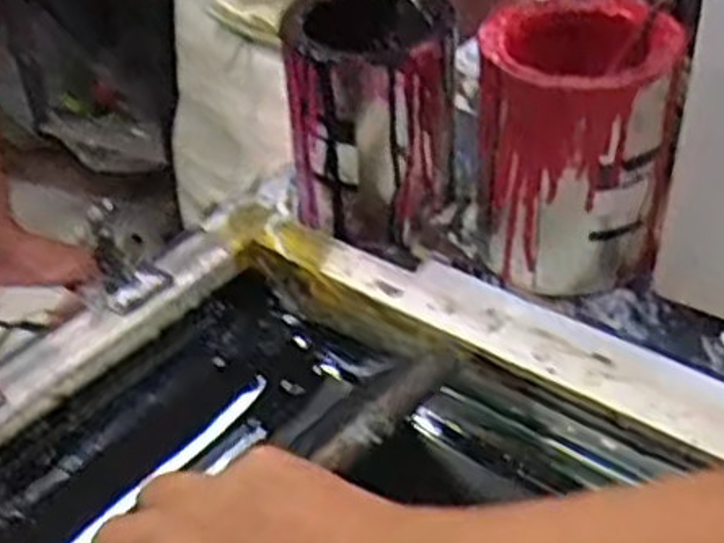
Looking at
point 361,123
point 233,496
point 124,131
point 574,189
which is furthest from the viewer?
point 124,131

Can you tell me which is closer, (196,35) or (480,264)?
(480,264)

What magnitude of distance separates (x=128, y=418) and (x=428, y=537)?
0.29 metres

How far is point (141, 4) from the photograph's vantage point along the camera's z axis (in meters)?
1.79

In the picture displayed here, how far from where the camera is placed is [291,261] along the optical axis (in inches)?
24.52

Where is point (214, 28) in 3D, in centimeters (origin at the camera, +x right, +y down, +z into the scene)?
(-22.3, -36.7, 157.8)

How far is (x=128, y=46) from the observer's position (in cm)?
186.3

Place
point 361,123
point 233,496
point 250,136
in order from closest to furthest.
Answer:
point 233,496 < point 361,123 < point 250,136

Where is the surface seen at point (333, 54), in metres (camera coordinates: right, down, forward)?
(-0.017, -0.128, 0.615)

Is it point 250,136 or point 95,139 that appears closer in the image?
point 250,136

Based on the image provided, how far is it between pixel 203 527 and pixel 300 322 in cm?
25.7

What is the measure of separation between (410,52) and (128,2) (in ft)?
4.27

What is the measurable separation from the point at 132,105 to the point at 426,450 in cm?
152.3

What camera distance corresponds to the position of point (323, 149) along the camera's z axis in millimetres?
657

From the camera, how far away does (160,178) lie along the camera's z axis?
6.664 feet

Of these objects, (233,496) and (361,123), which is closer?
(233,496)

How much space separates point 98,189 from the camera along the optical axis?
2.07 meters

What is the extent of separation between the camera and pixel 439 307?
0.57 meters

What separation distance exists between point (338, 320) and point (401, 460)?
3.82 inches

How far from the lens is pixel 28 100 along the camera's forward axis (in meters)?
1.98

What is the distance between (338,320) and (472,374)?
0.09 metres

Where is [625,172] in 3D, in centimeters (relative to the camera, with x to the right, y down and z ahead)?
(14.5, -5.5, 57.4)

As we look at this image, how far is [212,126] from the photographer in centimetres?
164.4
